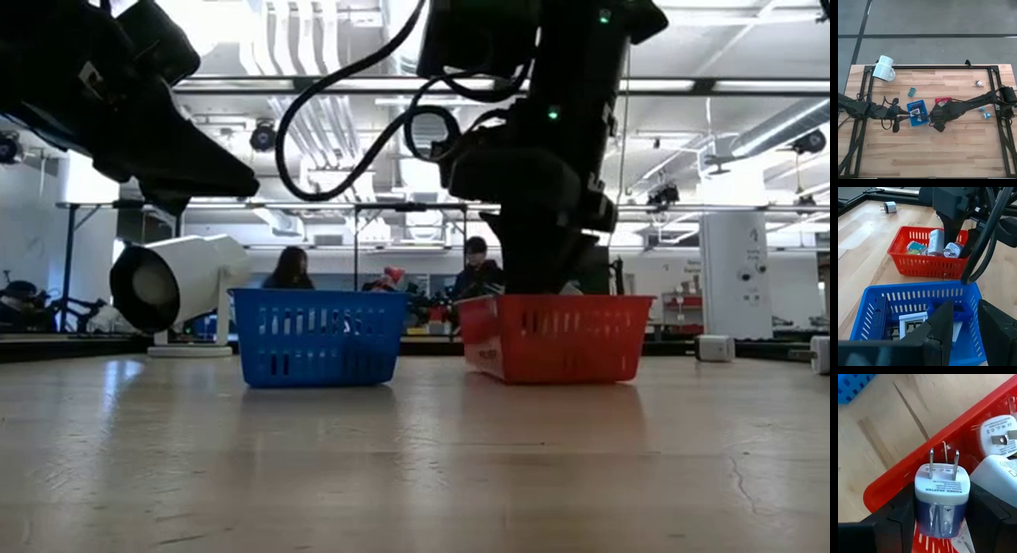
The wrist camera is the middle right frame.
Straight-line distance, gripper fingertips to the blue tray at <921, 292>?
13.4 cm

